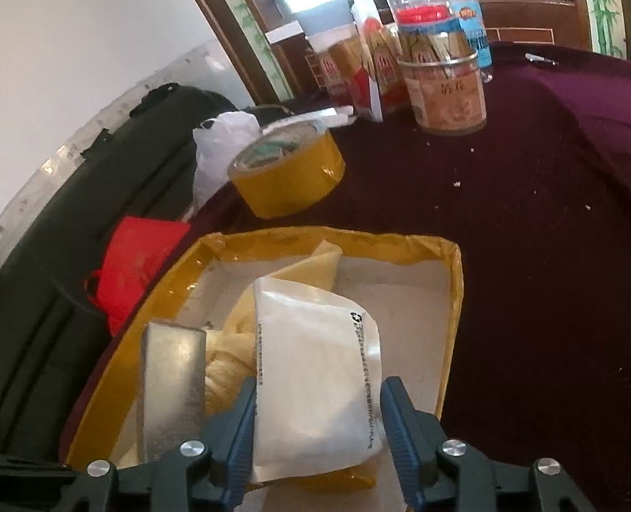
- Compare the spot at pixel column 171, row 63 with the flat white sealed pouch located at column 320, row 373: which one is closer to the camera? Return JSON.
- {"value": "flat white sealed pouch located at column 320, row 373"}
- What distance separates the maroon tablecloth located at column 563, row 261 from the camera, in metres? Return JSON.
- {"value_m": 0.160}
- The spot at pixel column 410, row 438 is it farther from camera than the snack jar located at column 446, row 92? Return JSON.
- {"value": false}
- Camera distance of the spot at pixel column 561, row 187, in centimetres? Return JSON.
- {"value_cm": 20.0}
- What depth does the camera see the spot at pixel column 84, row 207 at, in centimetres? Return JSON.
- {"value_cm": 91.6}
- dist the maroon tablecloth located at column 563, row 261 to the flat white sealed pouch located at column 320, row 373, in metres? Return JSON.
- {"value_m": 0.165}
